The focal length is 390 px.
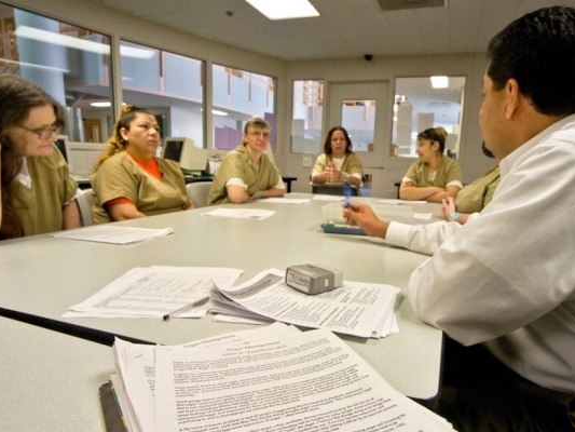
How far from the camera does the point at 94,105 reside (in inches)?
162

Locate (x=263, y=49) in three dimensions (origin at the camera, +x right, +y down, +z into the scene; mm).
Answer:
(-331, -2311, 5391)

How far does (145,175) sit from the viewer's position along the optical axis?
202 centimetres

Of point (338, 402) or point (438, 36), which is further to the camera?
point (438, 36)

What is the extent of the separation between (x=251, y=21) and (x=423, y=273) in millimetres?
4207

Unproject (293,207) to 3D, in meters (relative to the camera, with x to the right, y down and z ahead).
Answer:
(0.04, -0.05, 2.24)

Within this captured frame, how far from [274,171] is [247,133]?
392mm

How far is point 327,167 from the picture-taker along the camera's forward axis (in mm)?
3965

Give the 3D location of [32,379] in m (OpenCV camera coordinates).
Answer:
(-0.33, 0.21, 0.50)

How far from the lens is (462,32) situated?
14.5 feet

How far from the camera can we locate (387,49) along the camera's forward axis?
17.1ft

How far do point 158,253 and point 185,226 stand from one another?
446 millimetres

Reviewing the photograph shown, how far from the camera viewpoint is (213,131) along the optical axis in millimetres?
5327

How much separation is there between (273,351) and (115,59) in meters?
4.48

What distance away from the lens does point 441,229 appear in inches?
48.4

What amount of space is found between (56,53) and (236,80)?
2515 mm

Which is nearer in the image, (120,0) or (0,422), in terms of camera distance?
(0,422)

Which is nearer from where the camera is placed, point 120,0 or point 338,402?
point 338,402

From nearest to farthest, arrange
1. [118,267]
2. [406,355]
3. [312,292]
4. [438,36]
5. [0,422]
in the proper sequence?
[0,422]
[406,355]
[312,292]
[118,267]
[438,36]

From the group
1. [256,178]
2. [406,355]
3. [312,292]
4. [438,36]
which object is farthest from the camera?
[438,36]

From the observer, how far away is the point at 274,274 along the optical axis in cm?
93

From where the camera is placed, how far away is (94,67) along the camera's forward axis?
13.5 ft

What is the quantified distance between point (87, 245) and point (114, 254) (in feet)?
0.51
